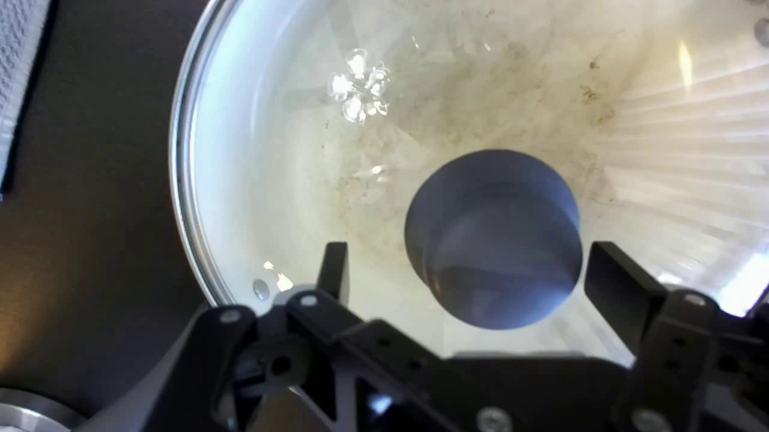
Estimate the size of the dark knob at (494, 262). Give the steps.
Actual size: about 6.2 cm
Edge pixels: (483, 150), (502, 329)
Apparent size = sqrt((502 - 483)^2 + (329 - 150)^2) = 180 px
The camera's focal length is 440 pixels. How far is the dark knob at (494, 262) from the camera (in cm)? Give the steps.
Distance from the camera = focal length * actual size / apparent size = 440 * 6.2 / 180 = 15.2 cm
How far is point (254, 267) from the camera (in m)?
0.238
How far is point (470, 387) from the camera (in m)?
0.077
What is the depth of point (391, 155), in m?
0.258
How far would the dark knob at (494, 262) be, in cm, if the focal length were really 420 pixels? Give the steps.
Distance from the camera = focal length * actual size / apparent size = 420 * 6.2 / 180 = 14.5 cm
